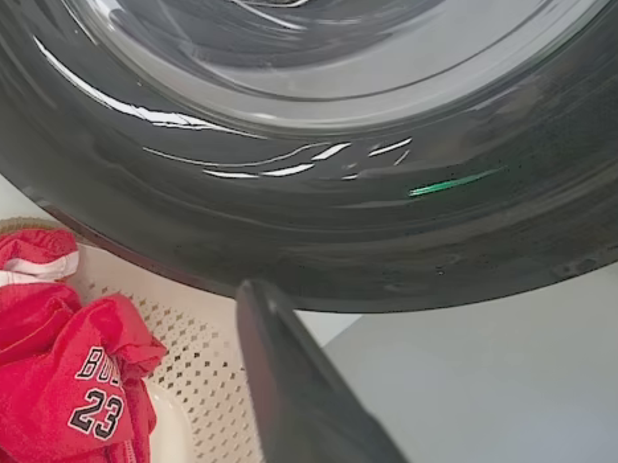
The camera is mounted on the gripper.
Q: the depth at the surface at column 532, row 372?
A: 116.3cm.
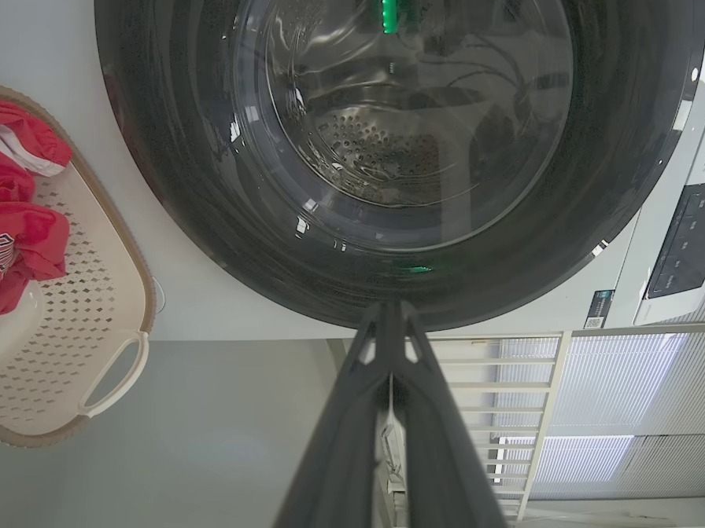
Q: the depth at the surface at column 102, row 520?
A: 58.6cm.
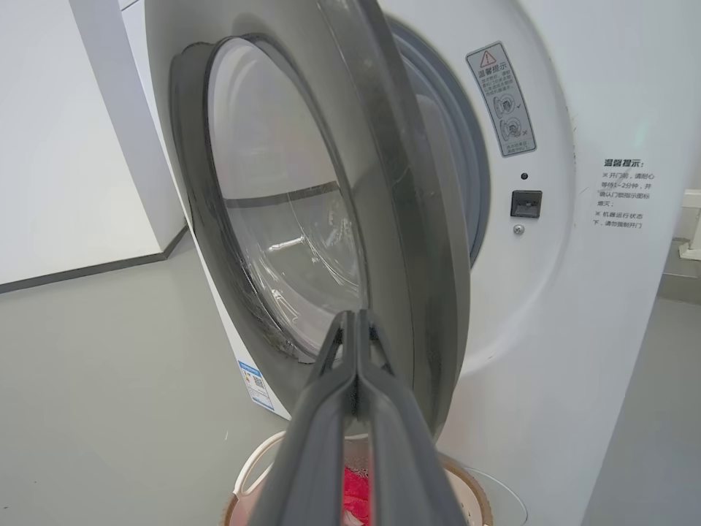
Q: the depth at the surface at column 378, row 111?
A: 13.7cm.
